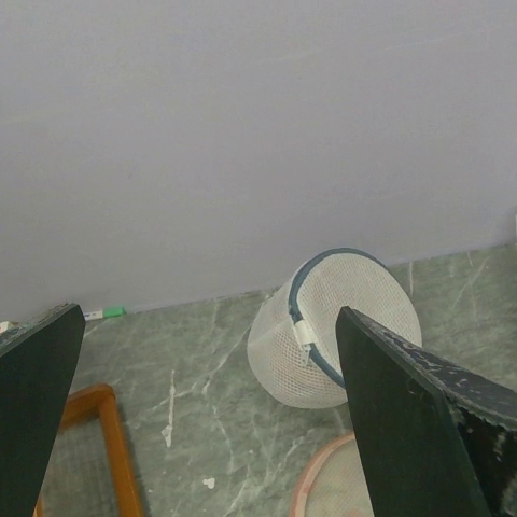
Ignoring sideways offset, the white basket at (340, 280) is ahead of the fingertips along the gripper's axis by 21.7 cm.
With respect to the fingers, the white basket at (340, 280) is located on the right.
